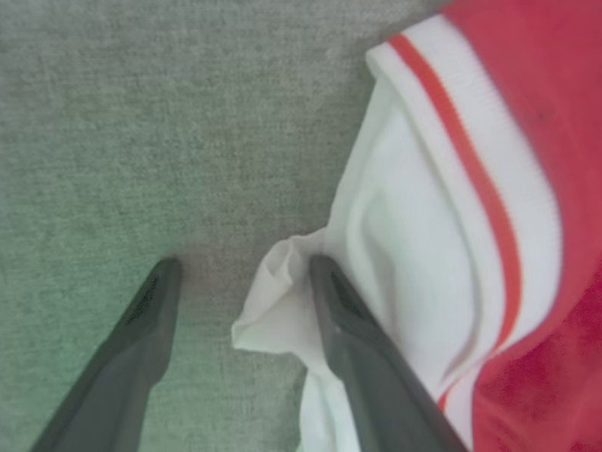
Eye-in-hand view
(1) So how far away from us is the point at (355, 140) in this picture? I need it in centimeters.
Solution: About 9 cm from the camera.
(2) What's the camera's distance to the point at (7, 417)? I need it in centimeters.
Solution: 10 cm from the camera.
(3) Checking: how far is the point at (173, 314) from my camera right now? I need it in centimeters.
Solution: Close to 8 cm.
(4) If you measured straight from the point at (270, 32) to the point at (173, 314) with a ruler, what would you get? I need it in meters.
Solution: Around 0.07 m, point to point.
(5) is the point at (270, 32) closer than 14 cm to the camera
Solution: yes
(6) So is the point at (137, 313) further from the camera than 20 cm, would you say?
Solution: no
